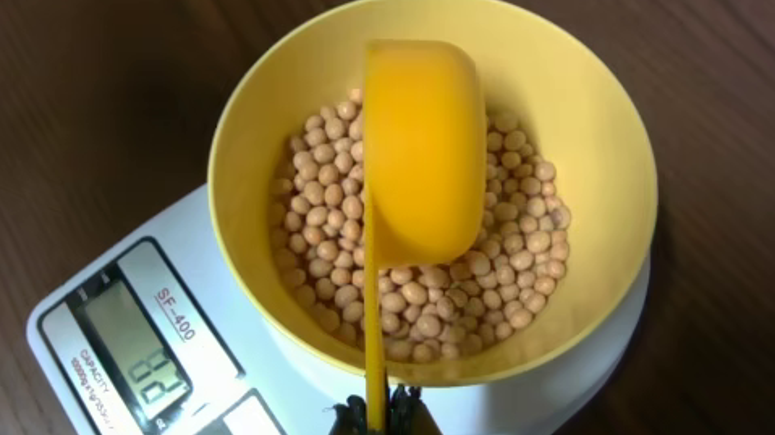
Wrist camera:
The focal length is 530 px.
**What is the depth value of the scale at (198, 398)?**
Around 183 millimeters

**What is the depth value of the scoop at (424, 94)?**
Around 126 millimeters

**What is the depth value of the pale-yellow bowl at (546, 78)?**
Around 161 millimeters

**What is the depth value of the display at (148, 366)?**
Around 188 millimeters

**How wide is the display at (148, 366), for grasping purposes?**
Around 18 millimeters

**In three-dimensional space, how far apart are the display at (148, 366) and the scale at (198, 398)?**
Around 23 millimeters

